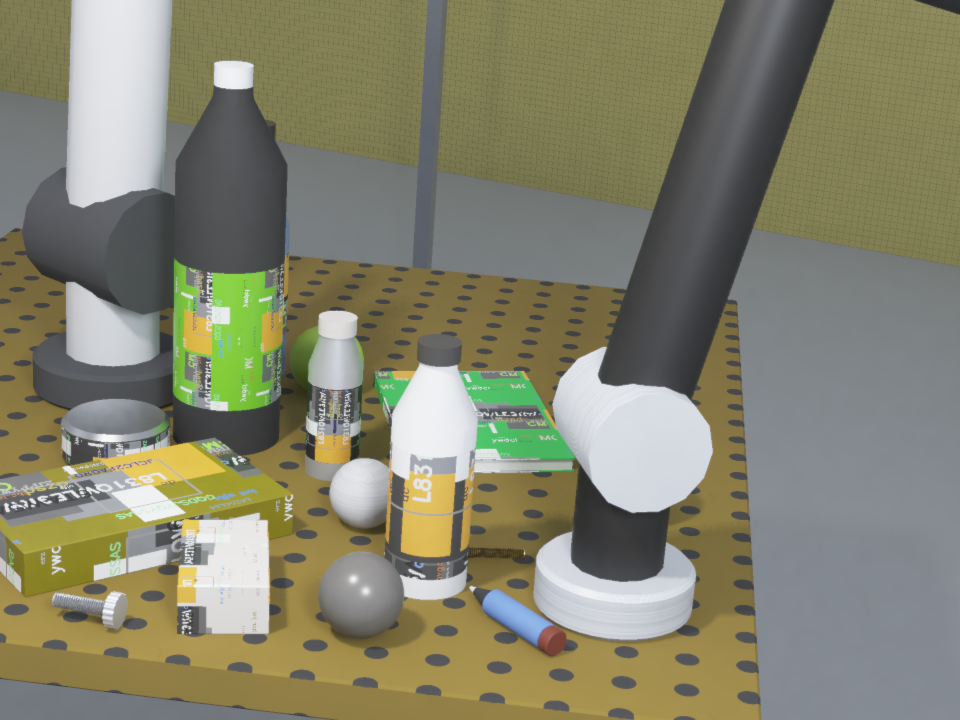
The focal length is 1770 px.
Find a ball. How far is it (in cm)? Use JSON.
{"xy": [361, 493], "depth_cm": 129.6}
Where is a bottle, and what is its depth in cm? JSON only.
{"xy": [333, 396], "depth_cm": 137.9}
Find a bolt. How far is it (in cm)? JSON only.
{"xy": [496, 553], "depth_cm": 128.4}
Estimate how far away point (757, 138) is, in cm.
110.3
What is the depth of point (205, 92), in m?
5.362
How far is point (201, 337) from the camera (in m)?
1.403
